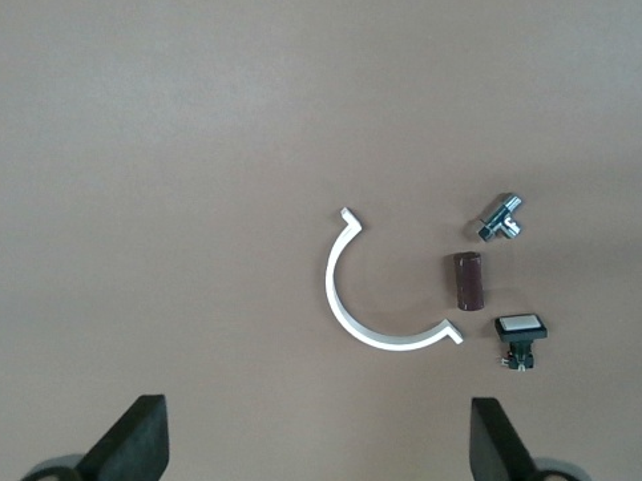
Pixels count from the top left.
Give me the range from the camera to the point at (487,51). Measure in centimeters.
Approximately 52.8 centimeters.
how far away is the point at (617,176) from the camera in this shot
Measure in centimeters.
54.4 centimeters.
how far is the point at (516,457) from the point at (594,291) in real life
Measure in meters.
Estimated: 0.535 meters.
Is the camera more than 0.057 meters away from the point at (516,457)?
yes
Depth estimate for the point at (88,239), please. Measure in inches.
Around 24.2 inches.
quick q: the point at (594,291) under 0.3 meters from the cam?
no
